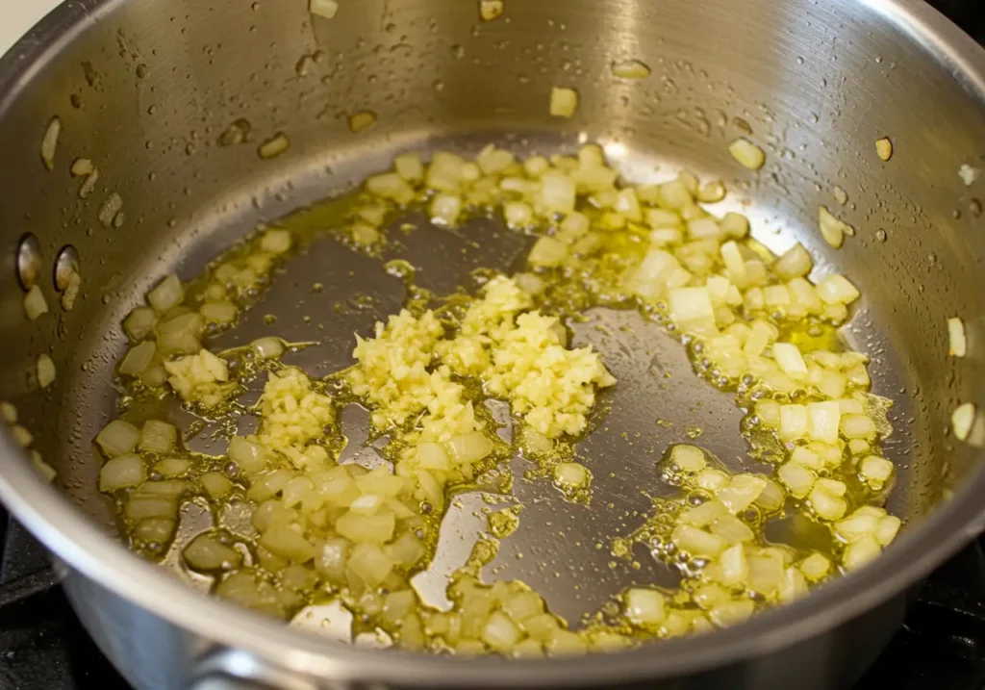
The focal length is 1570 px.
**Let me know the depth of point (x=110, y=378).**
Around 395 mm.

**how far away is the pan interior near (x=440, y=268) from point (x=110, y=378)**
I get 91 mm.

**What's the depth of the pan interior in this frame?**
Maybe 424 mm.

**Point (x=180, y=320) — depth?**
402 mm, roughly.

